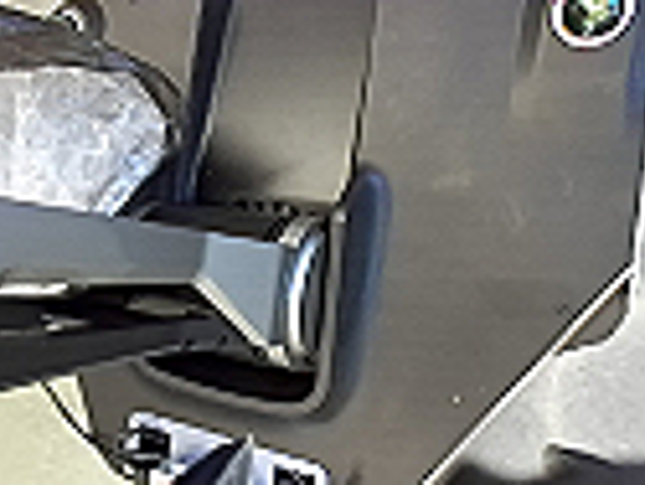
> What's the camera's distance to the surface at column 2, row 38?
I'd estimate 26.9 cm.
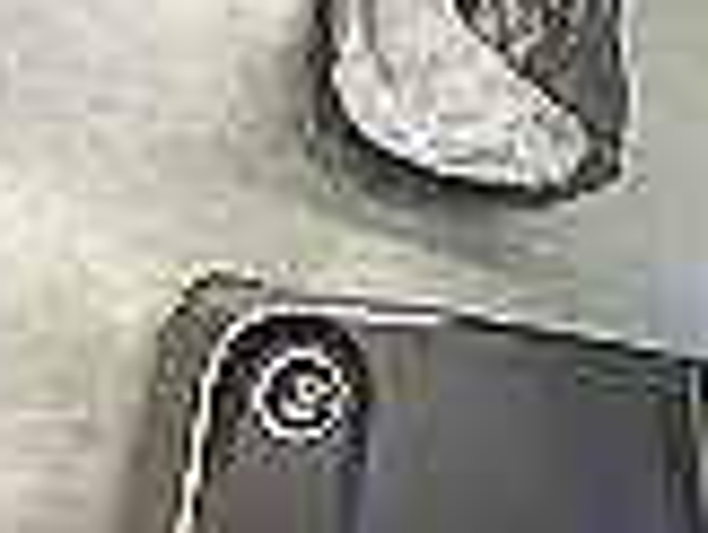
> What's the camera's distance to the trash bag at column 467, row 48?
I'd estimate 64.0 cm.
